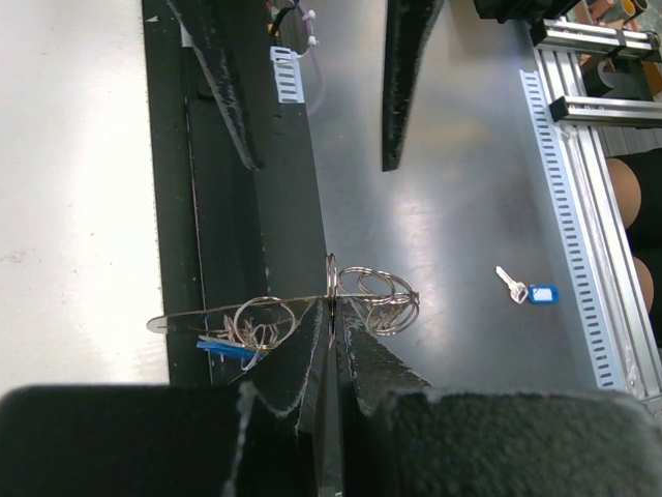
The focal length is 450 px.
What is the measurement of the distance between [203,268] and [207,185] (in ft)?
0.280

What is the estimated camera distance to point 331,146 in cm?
51.7

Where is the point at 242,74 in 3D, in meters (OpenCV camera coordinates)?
(-0.022, -0.043, 0.112)

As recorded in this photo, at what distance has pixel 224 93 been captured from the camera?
0.111 metres

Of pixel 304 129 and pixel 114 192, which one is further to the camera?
pixel 304 129

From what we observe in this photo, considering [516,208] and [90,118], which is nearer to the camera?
[90,118]

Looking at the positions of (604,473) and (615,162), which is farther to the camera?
(615,162)

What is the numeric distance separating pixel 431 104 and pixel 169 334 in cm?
42.5

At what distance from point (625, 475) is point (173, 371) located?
41.8 centimetres

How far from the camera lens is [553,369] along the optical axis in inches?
21.28

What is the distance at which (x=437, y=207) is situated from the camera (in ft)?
1.789

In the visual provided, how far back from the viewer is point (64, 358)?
1.240 ft

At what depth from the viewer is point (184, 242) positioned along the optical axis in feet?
1.427

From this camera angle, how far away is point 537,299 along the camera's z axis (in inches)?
21.91

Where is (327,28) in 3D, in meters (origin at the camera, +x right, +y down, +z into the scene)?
(-0.004, -0.273, 0.558)

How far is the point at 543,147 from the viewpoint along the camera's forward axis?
63.9 cm

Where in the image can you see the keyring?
(382, 307)

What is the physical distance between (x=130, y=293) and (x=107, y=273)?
0.089 feet
